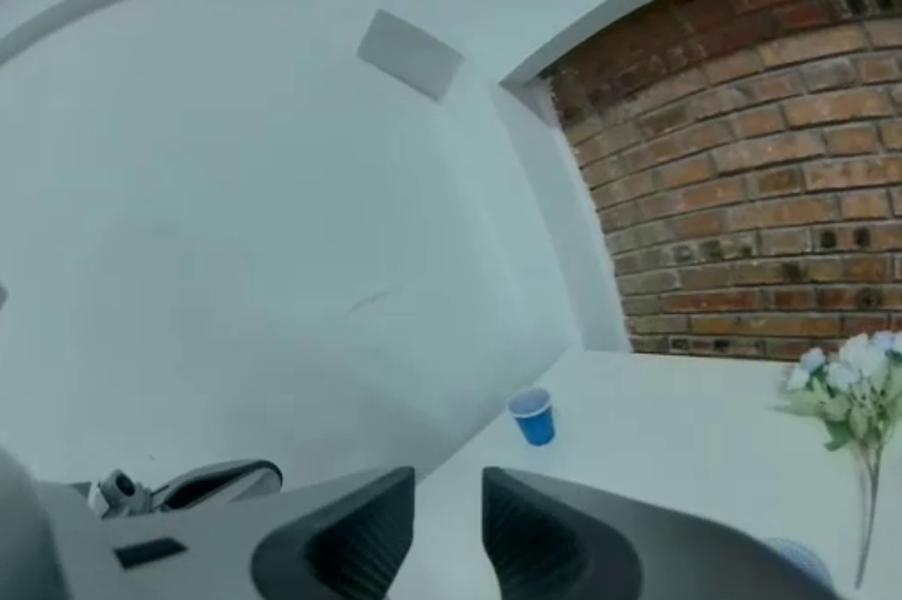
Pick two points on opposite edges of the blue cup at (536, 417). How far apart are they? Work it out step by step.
Physical size ≈ 8.9 cm
Endpoints: (523, 392), (548, 441)
Apparent size = √((548 - 523)² + (441 - 392)²) = 55 px
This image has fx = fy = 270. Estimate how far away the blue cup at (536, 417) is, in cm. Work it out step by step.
Depth = focal length × physical size / apparent size = 270 × 8.9 / 55 = 43.7 cm
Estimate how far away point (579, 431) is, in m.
0.40
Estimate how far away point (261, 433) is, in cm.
39.3
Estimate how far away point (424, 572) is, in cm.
27.6
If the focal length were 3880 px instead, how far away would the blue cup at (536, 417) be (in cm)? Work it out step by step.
Depth = focal length × physical size / apparent size = 3880 × 8.9 / 55 = 627.9 cm
